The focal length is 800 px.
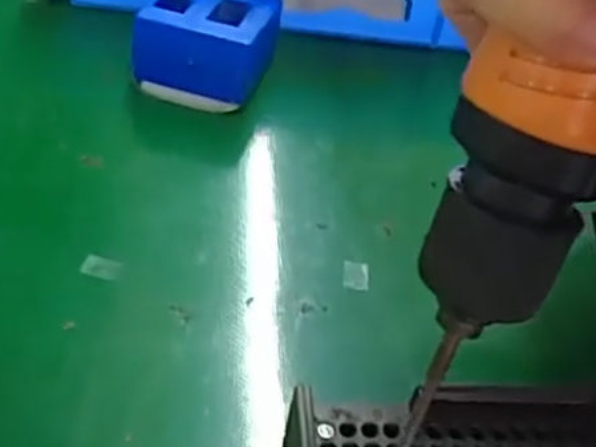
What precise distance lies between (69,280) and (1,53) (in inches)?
5.20

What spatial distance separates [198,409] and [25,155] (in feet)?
0.415

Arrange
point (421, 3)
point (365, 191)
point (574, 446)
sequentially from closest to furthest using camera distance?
1. point (574, 446)
2. point (365, 191)
3. point (421, 3)

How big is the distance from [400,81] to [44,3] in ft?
0.575

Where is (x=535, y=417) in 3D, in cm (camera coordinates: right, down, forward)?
(6.6, 5.4, 22.8)

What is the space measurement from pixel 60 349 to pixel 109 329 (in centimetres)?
1.6

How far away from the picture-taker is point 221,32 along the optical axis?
314 mm

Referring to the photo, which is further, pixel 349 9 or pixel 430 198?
pixel 349 9

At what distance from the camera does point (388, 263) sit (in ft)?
0.931

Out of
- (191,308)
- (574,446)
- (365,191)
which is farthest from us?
(365,191)

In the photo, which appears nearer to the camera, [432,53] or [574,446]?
[574,446]

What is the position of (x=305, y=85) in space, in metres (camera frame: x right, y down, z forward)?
(0.004, -0.068, 0.389)

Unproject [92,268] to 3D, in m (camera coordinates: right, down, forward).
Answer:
(-0.069, 0.015, 0.265)

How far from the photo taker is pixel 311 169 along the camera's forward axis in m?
0.315

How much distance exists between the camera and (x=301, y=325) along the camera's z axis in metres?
0.258

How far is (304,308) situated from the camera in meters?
0.265

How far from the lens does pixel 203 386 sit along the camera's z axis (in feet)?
0.781

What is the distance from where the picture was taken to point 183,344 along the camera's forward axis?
0.248 meters

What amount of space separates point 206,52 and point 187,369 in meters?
0.136

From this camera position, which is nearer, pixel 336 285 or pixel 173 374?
pixel 173 374

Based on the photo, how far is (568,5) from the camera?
0.407ft

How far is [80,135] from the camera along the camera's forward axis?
12.16 inches

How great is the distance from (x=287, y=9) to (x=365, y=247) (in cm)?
14.1
